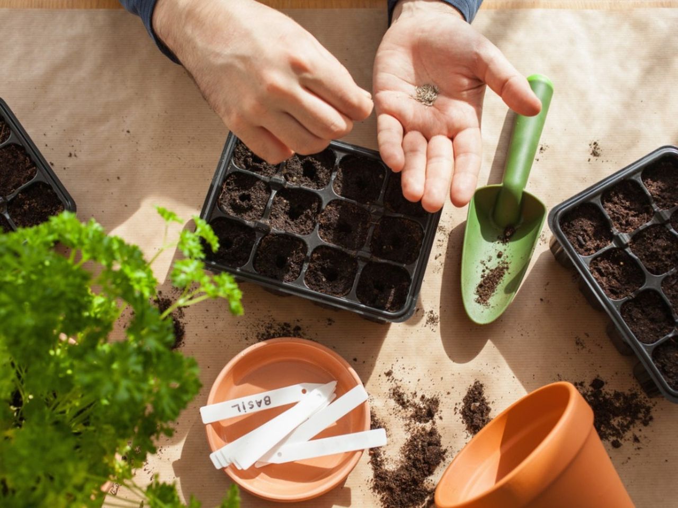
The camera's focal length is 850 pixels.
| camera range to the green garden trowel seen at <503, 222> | 72.0 centimetres. |
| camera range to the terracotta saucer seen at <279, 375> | 69.3 centimetres. |
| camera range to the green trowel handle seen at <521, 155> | 71.1 centimetres. |
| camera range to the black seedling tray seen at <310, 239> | 67.3 centimetres. |
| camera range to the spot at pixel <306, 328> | 71.3 centimetres. |
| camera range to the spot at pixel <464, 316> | 71.7 centimetres. |
